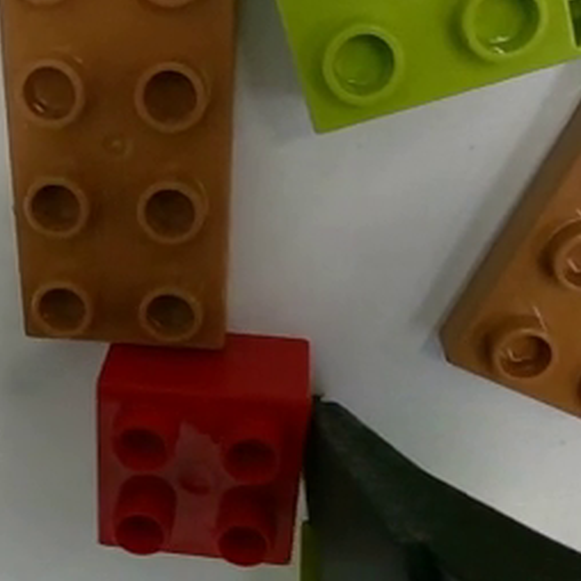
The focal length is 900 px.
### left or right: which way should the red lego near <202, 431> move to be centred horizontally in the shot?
right

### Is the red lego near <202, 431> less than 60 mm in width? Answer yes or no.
Yes

